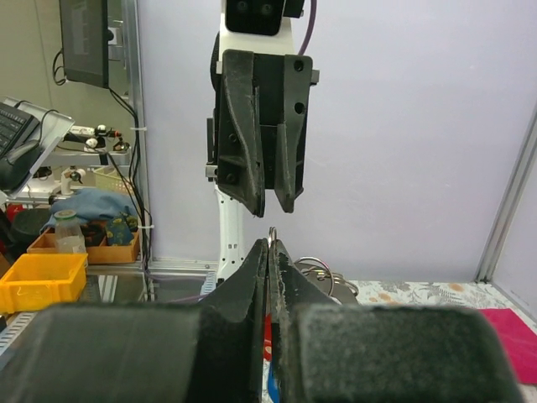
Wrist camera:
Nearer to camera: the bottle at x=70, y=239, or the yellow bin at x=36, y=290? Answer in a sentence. The yellow bin sits closer.
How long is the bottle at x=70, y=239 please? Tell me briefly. About 10.5 centimetres.
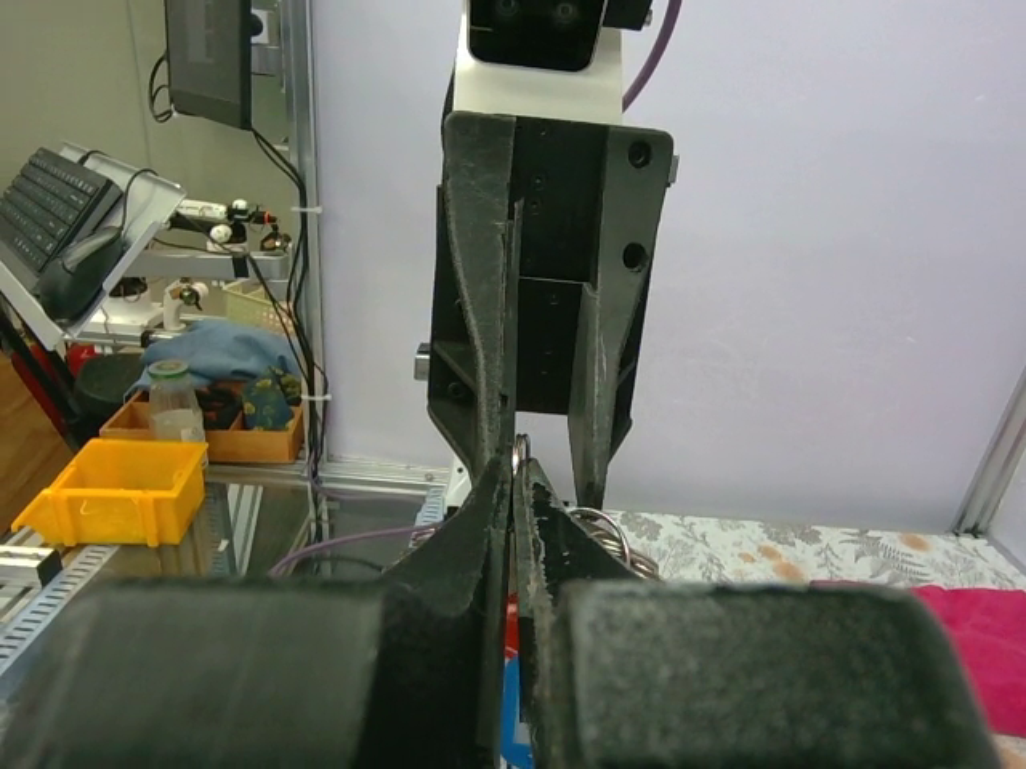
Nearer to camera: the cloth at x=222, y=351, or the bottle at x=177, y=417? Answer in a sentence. The bottle sits closer.
